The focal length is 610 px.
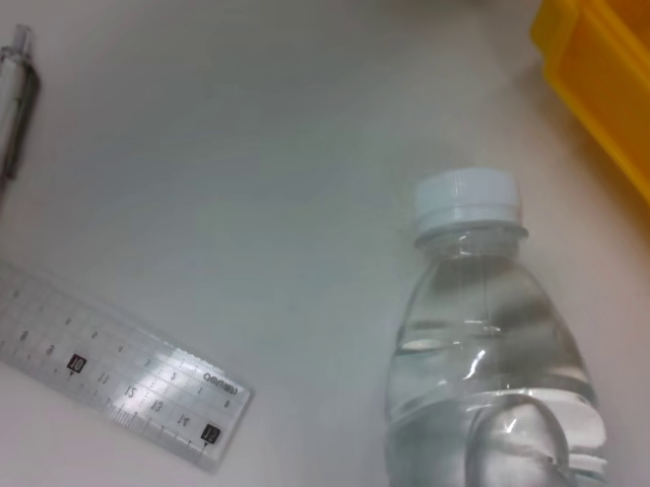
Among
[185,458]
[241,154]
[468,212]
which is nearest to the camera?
[468,212]

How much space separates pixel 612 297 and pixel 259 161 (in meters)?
0.134

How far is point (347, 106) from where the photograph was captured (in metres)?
0.236

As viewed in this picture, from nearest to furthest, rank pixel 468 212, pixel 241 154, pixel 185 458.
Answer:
pixel 468 212 → pixel 185 458 → pixel 241 154

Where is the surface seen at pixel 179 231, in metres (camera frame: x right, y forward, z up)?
(-0.055, 0.224, 0.005)

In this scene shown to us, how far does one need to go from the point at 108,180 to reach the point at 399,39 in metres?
0.124

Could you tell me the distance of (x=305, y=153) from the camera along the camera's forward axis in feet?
0.758

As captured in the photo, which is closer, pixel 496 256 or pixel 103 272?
pixel 496 256

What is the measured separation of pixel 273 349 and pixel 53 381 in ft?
0.246

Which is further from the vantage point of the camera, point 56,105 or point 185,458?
point 56,105

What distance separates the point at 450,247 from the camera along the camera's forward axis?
0.182 m

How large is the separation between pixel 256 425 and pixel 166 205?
0.281 ft

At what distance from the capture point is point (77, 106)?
0.784 feet

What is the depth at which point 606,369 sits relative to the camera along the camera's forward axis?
0.678ft

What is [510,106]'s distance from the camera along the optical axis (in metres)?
0.234

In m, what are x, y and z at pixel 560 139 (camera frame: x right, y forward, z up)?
(0.084, 0.229, 0.039)

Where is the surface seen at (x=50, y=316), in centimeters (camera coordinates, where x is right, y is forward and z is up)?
(-9.8, 21.6, -2.5)

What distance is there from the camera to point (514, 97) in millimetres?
234

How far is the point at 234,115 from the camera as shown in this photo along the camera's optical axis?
236 mm

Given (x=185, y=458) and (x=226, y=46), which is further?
(x=226, y=46)

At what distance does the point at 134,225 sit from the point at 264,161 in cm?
5.3

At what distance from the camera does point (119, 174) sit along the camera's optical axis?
0.231 meters

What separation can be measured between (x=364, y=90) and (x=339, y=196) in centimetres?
4.4
